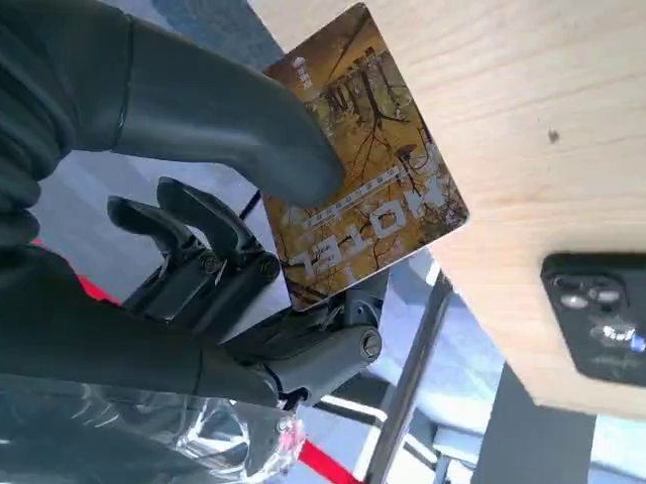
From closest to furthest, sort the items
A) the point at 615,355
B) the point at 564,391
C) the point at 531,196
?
1. the point at 531,196
2. the point at 615,355
3. the point at 564,391

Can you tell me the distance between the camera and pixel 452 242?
1.027ft

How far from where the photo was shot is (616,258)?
0.242 meters

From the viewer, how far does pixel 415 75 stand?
20.9 centimetres

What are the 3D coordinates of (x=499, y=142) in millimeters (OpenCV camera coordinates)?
(91, -51, 222)

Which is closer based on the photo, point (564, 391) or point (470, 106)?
point (470, 106)

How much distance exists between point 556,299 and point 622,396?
0.165 metres

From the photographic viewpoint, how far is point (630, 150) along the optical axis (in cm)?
19.1

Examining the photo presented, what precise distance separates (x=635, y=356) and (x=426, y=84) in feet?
0.777

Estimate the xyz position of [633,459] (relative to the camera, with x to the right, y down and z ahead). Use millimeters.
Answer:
(1572, 1103, 2129)

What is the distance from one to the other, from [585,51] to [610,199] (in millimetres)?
86

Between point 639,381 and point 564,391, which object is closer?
point 639,381

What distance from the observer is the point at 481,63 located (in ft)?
0.618

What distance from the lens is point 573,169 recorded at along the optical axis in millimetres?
214

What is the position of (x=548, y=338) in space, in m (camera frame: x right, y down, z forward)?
(0.181, 0.078, 0.343)

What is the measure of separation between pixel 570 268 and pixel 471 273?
0.080 meters

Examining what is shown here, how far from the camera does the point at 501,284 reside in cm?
32.0

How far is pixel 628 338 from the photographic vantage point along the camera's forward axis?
275mm

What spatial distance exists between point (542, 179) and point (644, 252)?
7.3 centimetres

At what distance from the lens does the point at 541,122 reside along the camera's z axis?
20.0cm

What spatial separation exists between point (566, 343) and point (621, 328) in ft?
0.169

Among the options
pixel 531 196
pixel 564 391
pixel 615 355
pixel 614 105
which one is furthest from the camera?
pixel 564 391

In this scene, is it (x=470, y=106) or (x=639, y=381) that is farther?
(x=639, y=381)
